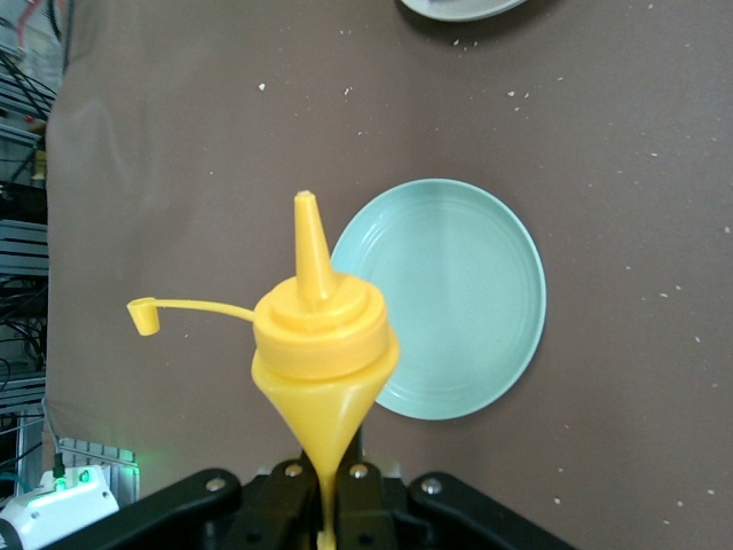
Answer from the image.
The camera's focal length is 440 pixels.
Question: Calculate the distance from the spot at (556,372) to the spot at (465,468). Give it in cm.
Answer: 11 centimeters

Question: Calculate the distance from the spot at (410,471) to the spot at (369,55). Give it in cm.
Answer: 40 centimeters

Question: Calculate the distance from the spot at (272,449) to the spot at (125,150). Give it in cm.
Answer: 49 centimeters

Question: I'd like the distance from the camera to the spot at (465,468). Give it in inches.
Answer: 14 inches

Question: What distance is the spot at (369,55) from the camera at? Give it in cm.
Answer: 44 centimeters

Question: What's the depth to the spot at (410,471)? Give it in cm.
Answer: 39 centimeters

